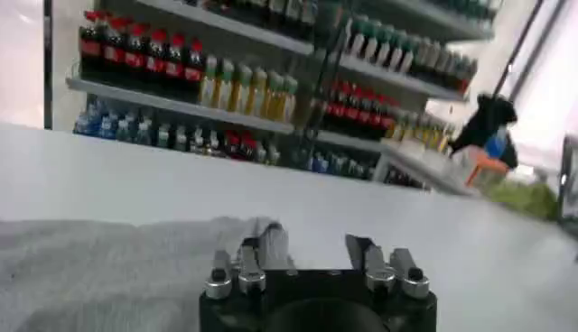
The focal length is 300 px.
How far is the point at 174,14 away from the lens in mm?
1357

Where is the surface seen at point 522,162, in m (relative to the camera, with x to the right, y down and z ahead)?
(2.186, -0.066, 2.776)

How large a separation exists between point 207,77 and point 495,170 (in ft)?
3.675

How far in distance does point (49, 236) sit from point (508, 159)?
1.688 meters

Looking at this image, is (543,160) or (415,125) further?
(543,160)

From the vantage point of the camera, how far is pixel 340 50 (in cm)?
118.2

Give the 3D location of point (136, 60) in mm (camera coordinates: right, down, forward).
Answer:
(-579, -412, 1119)

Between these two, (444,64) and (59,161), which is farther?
(444,64)

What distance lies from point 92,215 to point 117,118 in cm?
114.8

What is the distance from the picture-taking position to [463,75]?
5.277ft

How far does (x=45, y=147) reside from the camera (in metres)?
0.425

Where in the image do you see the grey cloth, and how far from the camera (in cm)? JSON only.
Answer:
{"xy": [90, 270], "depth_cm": 25.2}

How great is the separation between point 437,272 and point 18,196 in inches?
20.37

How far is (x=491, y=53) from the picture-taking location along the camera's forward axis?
2271 mm

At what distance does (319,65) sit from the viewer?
1.229 m

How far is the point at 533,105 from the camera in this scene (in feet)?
8.578

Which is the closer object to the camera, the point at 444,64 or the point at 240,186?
the point at 240,186

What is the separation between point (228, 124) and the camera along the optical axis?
148.4 centimetres
